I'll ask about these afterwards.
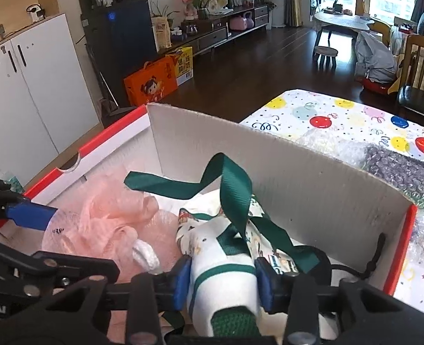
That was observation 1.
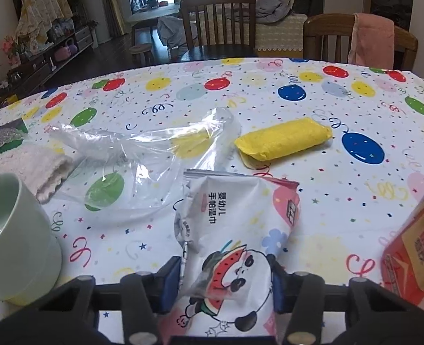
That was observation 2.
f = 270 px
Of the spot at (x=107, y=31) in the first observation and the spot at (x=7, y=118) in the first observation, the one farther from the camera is the spot at (x=107, y=31) in the first observation.
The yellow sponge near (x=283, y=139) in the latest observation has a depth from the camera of 0.24 m.
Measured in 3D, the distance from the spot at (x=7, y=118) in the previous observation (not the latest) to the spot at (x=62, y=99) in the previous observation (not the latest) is 0.41 m.
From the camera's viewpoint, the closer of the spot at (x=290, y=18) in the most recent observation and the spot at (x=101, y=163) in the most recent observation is the spot at (x=101, y=163) in the most recent observation.
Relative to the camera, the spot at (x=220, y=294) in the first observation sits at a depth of 0.10 m.
